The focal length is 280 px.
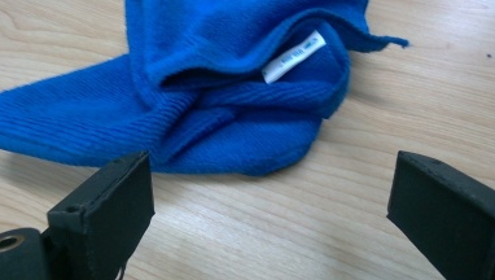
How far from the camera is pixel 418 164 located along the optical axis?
0.260ft

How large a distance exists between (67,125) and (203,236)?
75 millimetres

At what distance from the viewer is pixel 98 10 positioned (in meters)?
0.214

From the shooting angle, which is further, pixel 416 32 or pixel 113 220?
pixel 416 32

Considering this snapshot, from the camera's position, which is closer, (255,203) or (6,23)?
(255,203)

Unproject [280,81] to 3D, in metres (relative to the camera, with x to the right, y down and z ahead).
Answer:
(0.017, -0.030, 0.143)

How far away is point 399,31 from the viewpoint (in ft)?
0.669

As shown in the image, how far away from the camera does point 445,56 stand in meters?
0.190

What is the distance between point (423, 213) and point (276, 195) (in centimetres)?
6.7

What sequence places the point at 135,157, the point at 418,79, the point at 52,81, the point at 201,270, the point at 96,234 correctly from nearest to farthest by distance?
the point at 96,234, the point at 135,157, the point at 201,270, the point at 52,81, the point at 418,79

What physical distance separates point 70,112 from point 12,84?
7.4 cm

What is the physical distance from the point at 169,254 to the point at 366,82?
0.484ft

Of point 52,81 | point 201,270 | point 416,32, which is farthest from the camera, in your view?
point 416,32

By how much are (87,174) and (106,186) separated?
0.083 m

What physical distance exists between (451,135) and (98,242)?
17.3 centimetres

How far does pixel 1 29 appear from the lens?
201 mm

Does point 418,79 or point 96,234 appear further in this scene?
point 418,79

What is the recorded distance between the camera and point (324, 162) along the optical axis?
0.470 ft

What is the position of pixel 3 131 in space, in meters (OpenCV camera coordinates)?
(-0.106, -0.004, 0.121)

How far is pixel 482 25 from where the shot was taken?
0.687ft

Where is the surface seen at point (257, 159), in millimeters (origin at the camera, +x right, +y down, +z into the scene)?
(5, 10, 133)

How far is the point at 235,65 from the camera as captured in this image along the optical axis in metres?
0.138

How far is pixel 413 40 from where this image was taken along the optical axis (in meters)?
0.198
